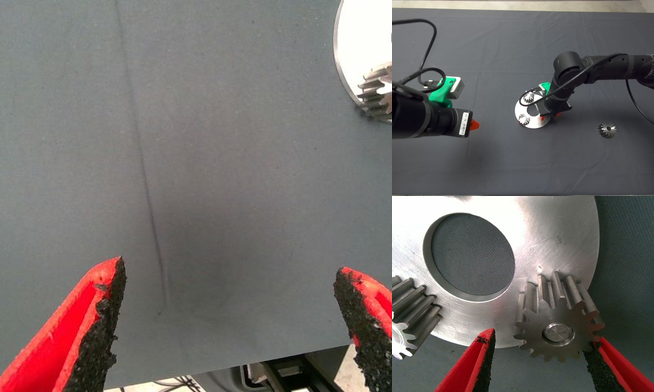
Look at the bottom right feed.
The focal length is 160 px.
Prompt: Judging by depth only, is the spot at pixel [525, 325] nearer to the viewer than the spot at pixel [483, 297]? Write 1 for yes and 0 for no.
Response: 1

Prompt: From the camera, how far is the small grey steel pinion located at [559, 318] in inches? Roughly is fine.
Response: 3 in.

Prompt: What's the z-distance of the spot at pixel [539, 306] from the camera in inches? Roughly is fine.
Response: 3 in.

